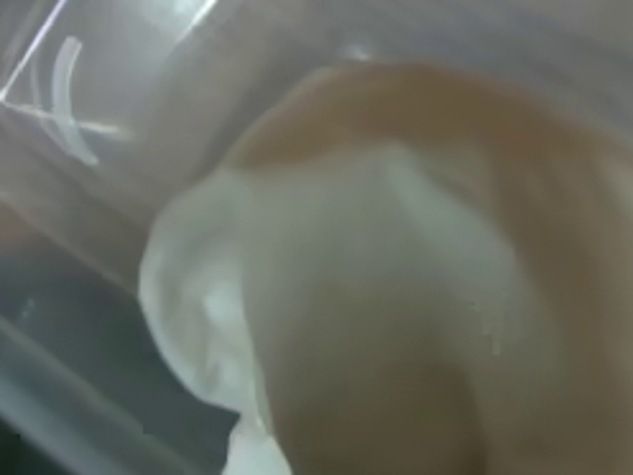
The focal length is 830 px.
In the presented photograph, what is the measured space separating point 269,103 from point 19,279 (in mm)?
94

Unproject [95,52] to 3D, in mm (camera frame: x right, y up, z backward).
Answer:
(-65, 56, -275)

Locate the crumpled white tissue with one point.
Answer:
[486, 343]

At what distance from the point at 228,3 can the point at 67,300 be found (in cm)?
10.2

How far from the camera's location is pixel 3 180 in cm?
28.2

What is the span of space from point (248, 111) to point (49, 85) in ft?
0.209

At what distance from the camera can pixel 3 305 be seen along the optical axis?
11.02 inches

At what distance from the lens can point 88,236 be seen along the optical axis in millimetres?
274

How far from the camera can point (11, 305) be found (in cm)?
27.9

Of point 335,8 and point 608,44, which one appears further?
point 335,8

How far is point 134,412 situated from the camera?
0.881 feet

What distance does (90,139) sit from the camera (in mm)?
275

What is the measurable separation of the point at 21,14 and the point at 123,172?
55 millimetres

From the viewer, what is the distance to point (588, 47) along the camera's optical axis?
230 millimetres

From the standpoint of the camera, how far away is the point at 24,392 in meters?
0.278

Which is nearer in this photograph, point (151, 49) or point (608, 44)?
point (608, 44)

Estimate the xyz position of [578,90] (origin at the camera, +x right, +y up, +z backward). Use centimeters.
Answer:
(7.5, 4.3, -23.1)
